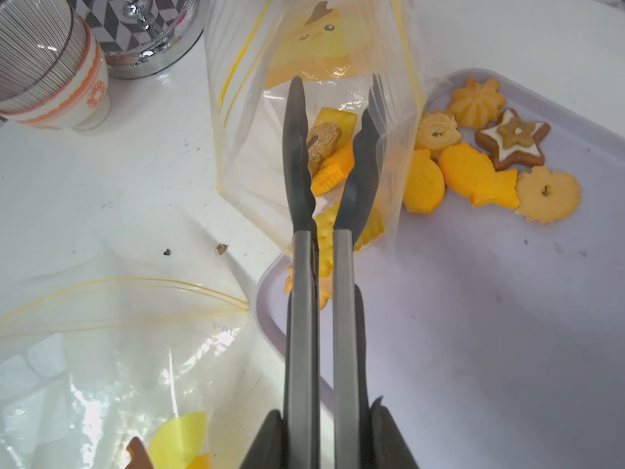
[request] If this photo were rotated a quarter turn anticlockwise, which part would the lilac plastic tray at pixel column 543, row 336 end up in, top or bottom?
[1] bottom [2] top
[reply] 2
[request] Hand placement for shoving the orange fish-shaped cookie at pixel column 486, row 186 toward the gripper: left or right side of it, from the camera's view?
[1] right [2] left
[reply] 1
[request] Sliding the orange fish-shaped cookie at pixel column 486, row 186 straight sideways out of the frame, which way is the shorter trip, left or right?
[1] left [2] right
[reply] 2
